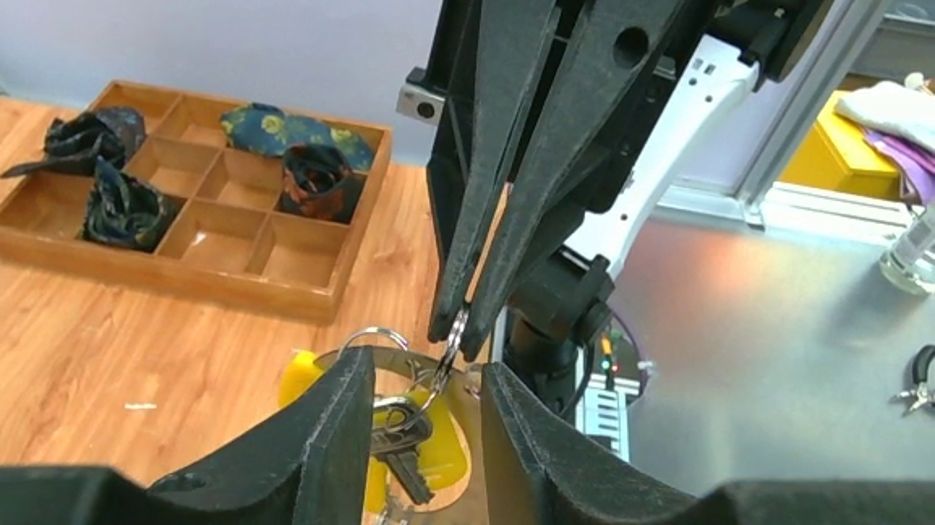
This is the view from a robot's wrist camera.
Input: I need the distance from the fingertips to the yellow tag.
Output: 3.9 centimetres
